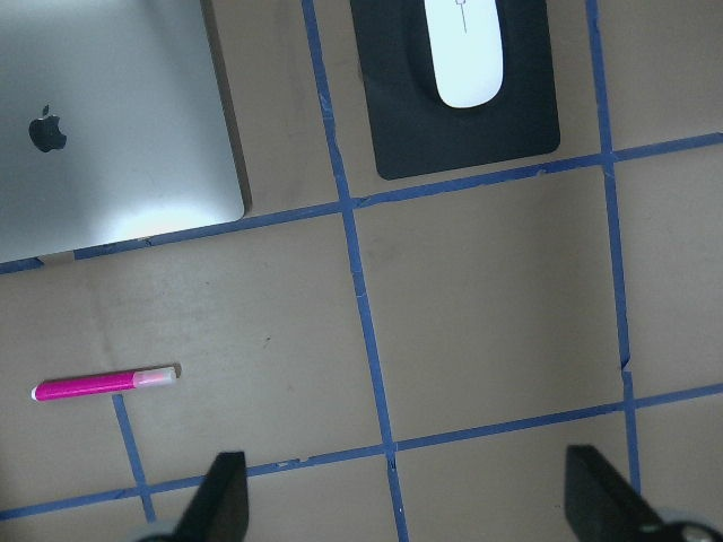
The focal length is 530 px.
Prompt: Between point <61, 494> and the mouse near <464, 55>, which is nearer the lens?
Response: The closer one is the mouse near <464, 55>.

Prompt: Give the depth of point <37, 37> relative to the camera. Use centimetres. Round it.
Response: Approximately 44 cm.

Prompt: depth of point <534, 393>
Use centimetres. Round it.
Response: It's 51 cm away.

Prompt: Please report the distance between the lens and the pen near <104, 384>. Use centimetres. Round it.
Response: Depth: 49 cm.

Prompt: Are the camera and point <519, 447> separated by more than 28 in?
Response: No

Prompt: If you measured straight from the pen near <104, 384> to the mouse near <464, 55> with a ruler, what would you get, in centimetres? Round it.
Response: Straight line: 44 cm.

